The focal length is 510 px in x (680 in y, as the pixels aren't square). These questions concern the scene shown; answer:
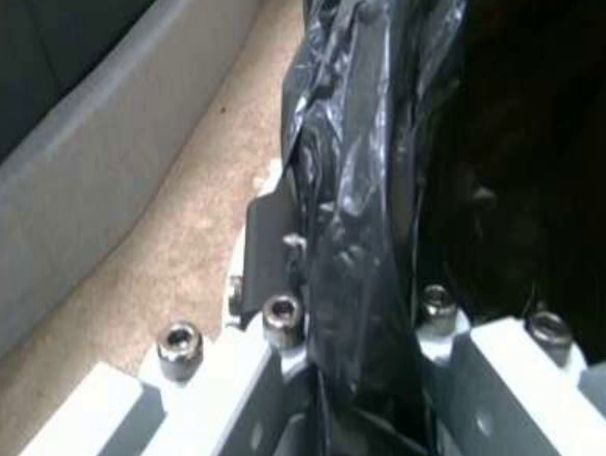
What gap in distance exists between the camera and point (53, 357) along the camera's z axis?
59.2cm

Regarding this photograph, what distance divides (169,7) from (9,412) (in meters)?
0.470

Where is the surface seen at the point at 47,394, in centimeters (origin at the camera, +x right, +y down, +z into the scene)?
(-29.3, 14.3, 56.1)

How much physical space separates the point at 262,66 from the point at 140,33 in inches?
10.64

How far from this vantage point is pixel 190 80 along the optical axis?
0.803m

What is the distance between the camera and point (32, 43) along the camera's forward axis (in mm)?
545

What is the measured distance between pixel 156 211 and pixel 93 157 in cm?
12.2

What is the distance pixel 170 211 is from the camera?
0.714 m

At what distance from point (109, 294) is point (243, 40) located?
502 millimetres

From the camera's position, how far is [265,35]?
976 millimetres

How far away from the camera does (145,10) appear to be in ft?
2.360

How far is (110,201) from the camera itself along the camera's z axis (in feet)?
2.173

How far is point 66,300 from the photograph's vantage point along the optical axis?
25.35 inches

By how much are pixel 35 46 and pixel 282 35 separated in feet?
1.669

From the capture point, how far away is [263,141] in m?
0.781

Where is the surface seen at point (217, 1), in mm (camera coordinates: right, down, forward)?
(-150, -297, 861)

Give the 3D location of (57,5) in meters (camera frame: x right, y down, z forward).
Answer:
(-0.293, -0.198, 0.568)

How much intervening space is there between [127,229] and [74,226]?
9.1 cm
